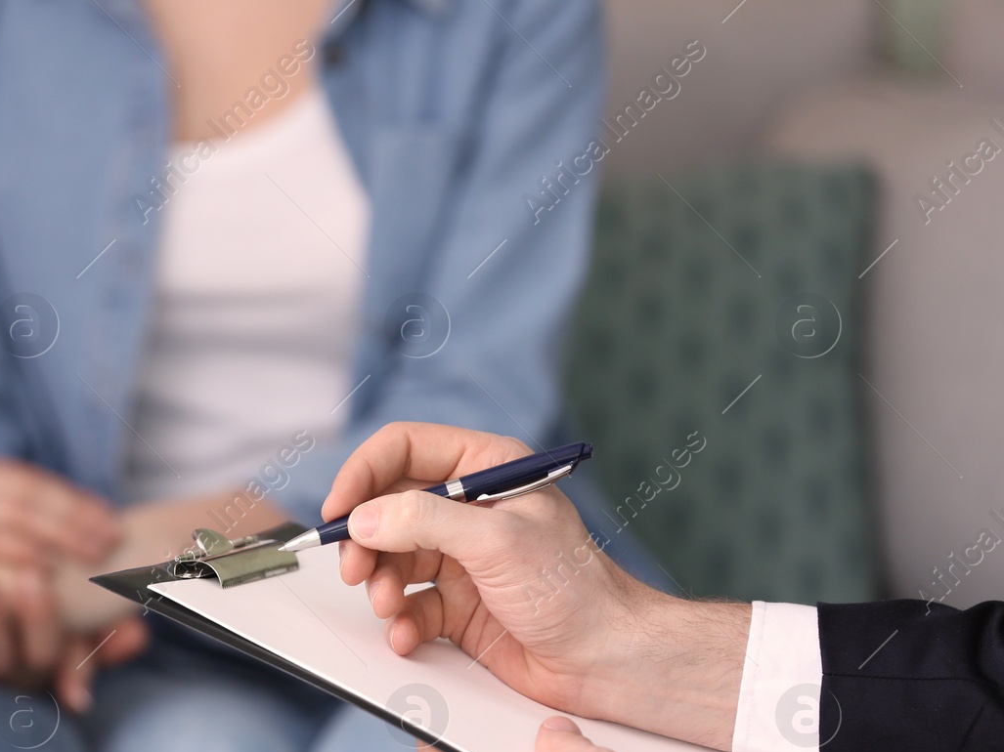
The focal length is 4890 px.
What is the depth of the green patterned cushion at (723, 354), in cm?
325.3
